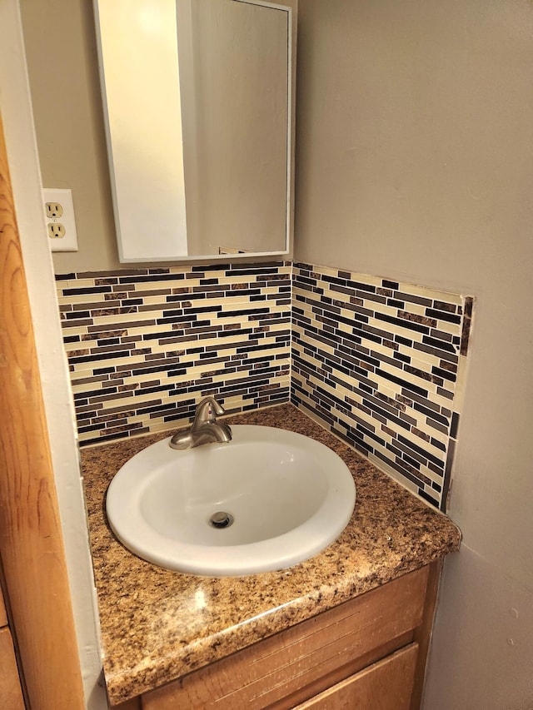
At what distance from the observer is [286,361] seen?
1303mm

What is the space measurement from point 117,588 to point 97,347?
0.53 m

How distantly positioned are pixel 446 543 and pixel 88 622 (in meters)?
0.61

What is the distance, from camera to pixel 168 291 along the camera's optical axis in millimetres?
1082

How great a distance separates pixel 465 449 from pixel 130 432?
0.77 metres

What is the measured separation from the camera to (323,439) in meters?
1.15

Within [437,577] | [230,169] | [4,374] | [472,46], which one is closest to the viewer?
[4,374]

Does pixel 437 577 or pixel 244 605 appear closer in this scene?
pixel 244 605

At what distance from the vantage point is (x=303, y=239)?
1164 mm

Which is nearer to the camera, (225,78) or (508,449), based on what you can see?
(508,449)

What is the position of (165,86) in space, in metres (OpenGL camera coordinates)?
(-0.21, 0.57, -0.96)

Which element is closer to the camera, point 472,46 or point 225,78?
point 472,46

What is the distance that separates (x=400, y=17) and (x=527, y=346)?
607 millimetres

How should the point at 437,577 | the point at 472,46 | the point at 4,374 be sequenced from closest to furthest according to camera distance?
the point at 4,374 < the point at 472,46 < the point at 437,577

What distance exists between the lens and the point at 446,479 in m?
0.85

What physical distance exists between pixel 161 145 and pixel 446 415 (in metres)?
0.81

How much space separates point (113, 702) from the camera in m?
0.58

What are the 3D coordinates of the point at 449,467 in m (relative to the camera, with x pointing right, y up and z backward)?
(0.34, -0.21, -0.84)

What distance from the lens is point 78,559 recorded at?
48 centimetres

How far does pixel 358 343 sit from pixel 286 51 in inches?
27.4

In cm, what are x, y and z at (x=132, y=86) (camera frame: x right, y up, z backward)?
(-27, 55, -92)

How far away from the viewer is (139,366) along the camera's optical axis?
1.10 m

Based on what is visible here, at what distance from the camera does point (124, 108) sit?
3.05ft
